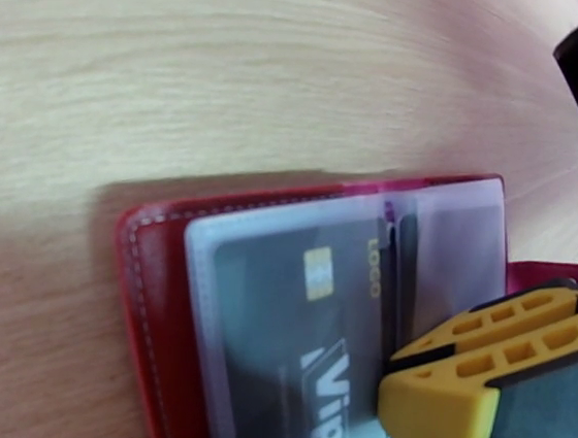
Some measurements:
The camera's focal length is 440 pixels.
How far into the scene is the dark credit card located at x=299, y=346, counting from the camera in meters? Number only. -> 0.097
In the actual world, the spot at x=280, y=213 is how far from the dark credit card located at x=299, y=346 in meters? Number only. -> 0.031
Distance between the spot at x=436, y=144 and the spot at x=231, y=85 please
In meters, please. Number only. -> 0.082
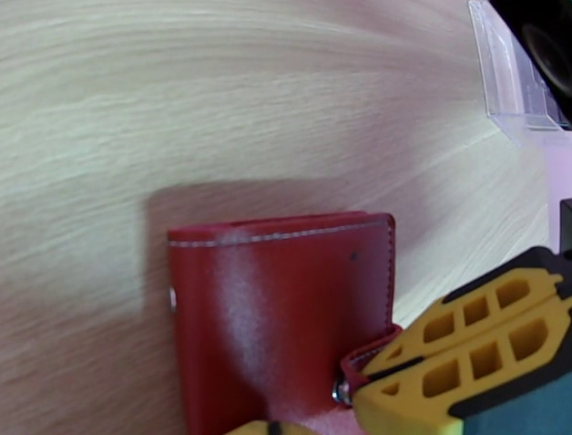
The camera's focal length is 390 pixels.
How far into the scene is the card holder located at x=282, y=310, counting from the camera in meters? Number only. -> 0.092
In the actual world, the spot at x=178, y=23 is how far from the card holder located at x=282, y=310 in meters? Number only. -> 0.080
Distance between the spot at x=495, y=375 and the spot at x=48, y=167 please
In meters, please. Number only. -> 0.107
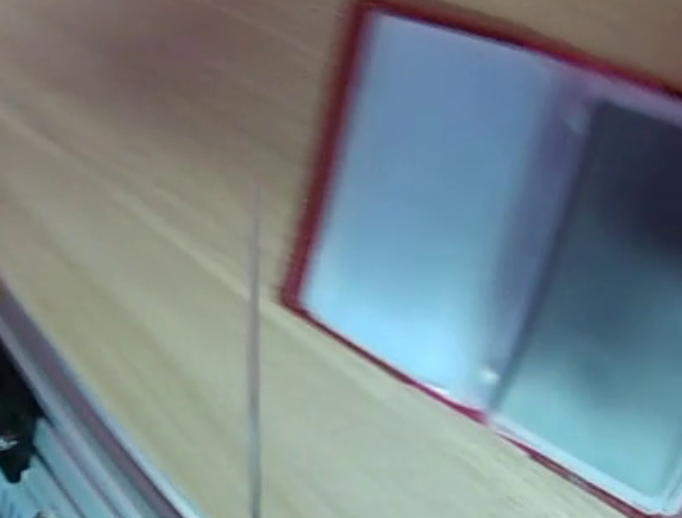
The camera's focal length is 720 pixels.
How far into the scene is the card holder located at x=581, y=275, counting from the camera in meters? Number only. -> 0.170
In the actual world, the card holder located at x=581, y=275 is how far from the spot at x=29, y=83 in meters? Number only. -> 0.310
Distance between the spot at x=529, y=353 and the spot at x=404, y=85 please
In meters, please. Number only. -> 0.082
